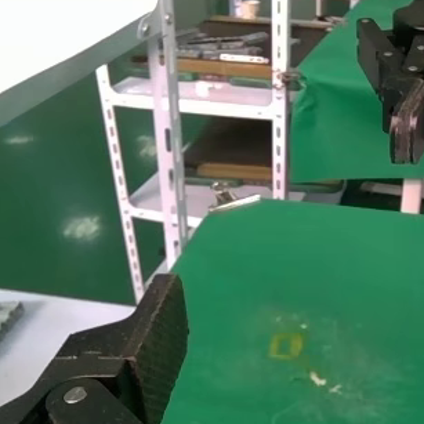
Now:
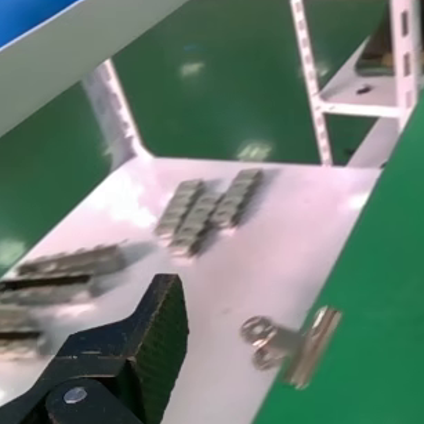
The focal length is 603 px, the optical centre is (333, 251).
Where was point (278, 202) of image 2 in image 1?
[33, 343]
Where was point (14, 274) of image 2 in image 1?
out of view
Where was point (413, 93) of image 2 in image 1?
[179, 244]
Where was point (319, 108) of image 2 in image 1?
[128, 212]
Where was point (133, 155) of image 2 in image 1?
out of view
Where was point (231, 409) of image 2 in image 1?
out of view
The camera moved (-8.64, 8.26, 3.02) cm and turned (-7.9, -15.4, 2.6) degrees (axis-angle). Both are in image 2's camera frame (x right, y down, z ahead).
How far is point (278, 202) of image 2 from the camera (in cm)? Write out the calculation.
Match in image 1: (33, 343)
Lens distortion: small
Corrected for the turn = (33, 343) rotated by (7.9, 15.4, -2.6) degrees = (220, 263)
Disparity in y = 263 - 202 = 61 px
Pixels from centre = 263 - 251 = 12 px
Depth = (focal length · move down - pixels from centre · move ahead) / disparity = (603 · 8.26 - 12 · 3.02) / 61 = (4980.78 - 36.24) / 61 = 4944.54 / 61 = 81.1 cm
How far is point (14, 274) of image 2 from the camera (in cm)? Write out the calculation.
Match in image 1: out of view, so can't triangulate
Depth ≈ 75.3 cm
